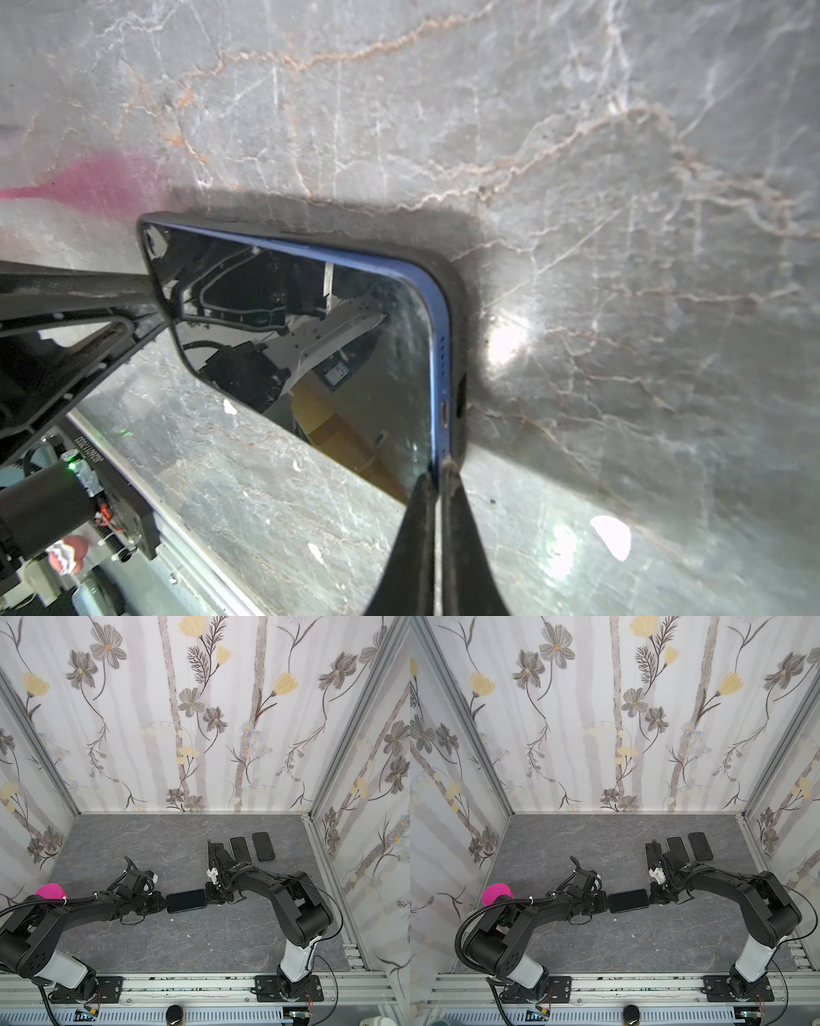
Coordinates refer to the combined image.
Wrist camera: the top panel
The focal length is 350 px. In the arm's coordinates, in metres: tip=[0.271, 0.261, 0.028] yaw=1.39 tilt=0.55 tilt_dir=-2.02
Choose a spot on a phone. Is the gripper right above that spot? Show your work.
Phone: at (326, 341)
Going straight down, the gripper lands at: (461, 451)
Error right in the picture ~ -0.038 m
Error up in the picture ~ 0.033 m
Picture right, in the arm's axes = (cos(yaw), sin(yaw)) = (cos(1.39), sin(1.39)) = (0.180, 0.984)
Picture up, in the arm's axes = (-sin(yaw), cos(yaw)) = (-0.984, 0.180)
Move = error right * picture right + error up * picture up = -0.038 * (0.180, 0.984) + 0.033 * (-0.984, 0.180) = (-0.039, -0.031) m
Target = tip + move = (0.271, 0.261) + (-0.039, -0.031) = (0.232, 0.230) m
Length of the move = sqrt((-0.039)**2 + (-0.031)**2) = 0.050 m
Lined up (within 0.02 m)? 0.050 >= 0.02, so no
